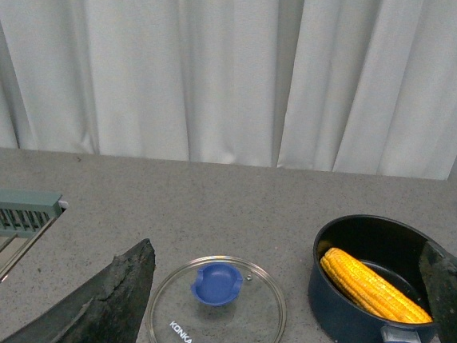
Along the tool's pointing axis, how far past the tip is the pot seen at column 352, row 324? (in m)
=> 0.143 meters
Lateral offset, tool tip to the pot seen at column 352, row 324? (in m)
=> 0.093 meters to the right
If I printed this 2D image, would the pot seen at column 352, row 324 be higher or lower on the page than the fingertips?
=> lower
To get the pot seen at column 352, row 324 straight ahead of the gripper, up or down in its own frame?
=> down
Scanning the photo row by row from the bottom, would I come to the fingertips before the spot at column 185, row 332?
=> no
